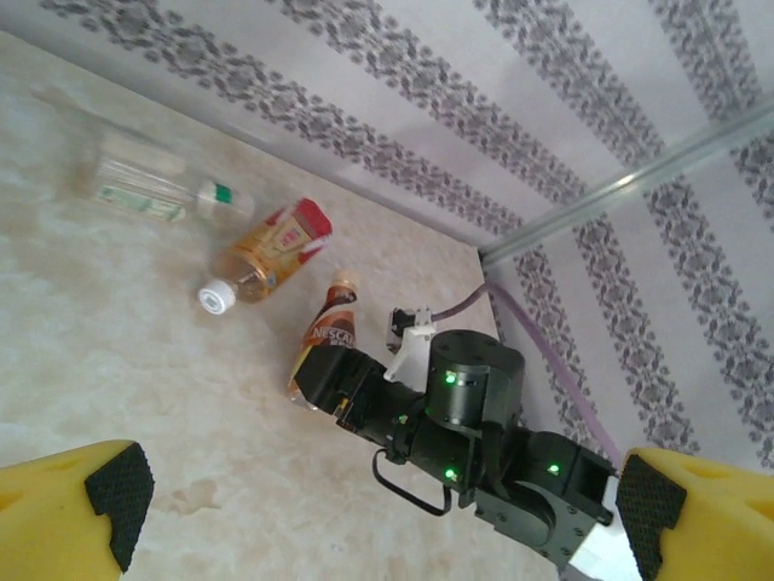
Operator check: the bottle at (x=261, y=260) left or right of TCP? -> Left
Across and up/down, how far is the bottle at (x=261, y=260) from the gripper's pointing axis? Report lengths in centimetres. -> Left by 12.1 cm and down by 10.7 cm
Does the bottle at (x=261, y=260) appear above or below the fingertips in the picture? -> Above
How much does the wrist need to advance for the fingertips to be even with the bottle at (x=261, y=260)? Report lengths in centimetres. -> Approximately 37.3 cm
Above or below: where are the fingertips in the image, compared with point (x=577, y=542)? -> Above
